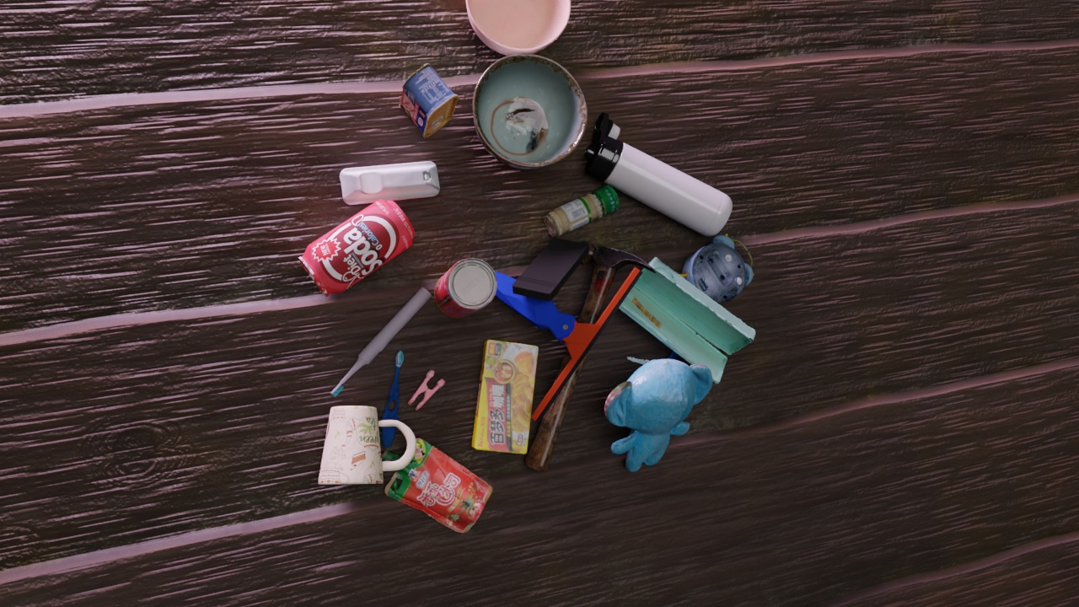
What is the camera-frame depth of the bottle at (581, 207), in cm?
112.3
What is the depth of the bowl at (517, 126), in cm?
108.5
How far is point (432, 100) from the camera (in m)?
1.026
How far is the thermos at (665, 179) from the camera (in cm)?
114.9
